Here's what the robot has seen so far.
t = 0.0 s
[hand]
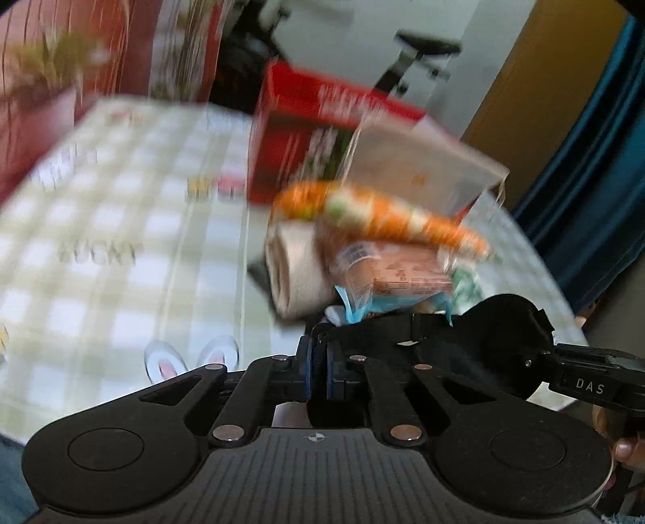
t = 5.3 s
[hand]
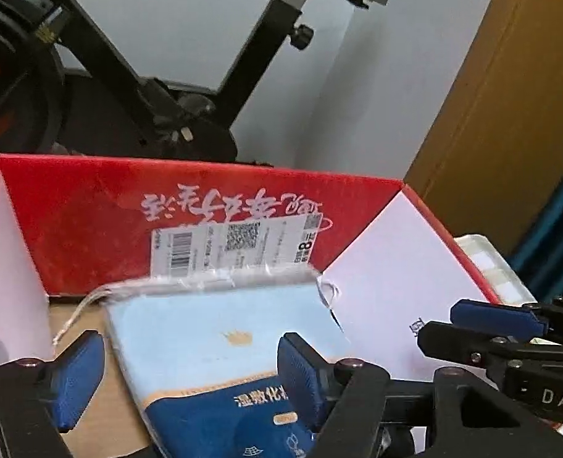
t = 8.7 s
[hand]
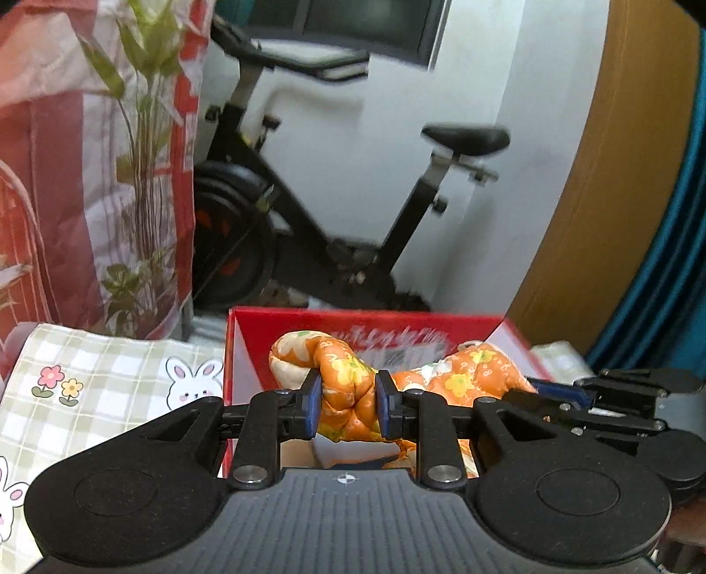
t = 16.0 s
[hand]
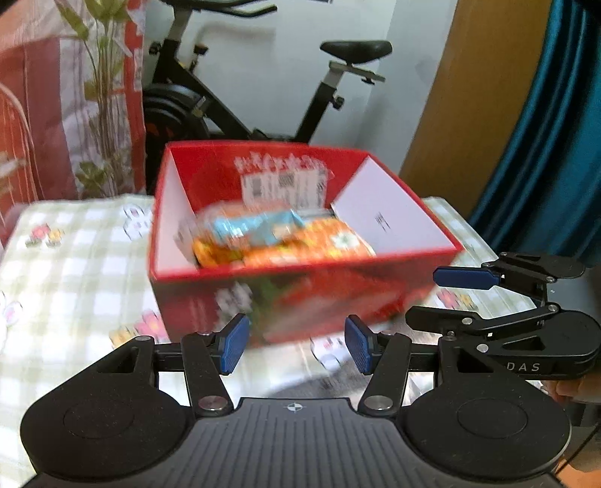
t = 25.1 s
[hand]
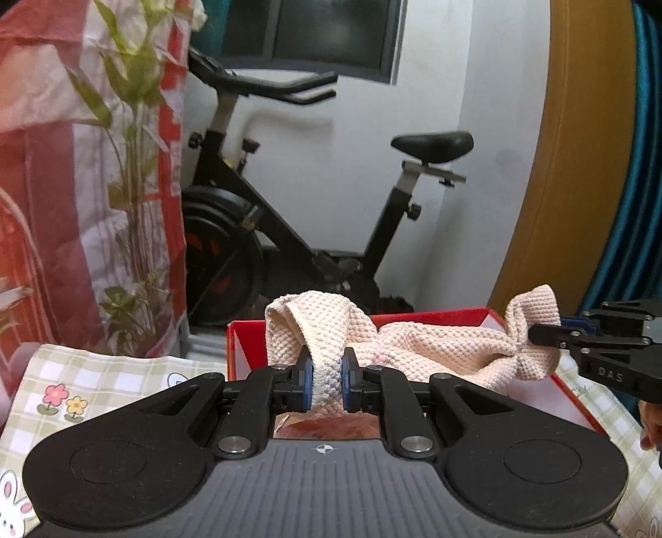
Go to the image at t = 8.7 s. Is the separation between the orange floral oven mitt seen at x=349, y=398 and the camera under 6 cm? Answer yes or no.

No.

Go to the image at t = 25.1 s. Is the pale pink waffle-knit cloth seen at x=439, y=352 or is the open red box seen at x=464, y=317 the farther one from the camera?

The open red box.

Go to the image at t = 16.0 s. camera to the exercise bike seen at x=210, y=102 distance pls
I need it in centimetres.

87.5 cm.

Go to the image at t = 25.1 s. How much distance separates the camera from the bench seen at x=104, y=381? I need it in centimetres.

30.4 cm.

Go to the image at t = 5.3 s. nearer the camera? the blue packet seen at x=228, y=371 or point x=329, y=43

The blue packet seen at x=228, y=371.

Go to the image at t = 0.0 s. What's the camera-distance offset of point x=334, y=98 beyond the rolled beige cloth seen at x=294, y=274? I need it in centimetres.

22.8 cm.

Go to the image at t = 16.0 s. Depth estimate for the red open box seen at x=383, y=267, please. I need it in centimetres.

23.7 cm.

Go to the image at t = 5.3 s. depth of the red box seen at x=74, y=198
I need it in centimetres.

25.0 cm.

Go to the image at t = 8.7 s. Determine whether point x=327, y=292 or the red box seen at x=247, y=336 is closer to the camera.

The red box seen at x=247, y=336.

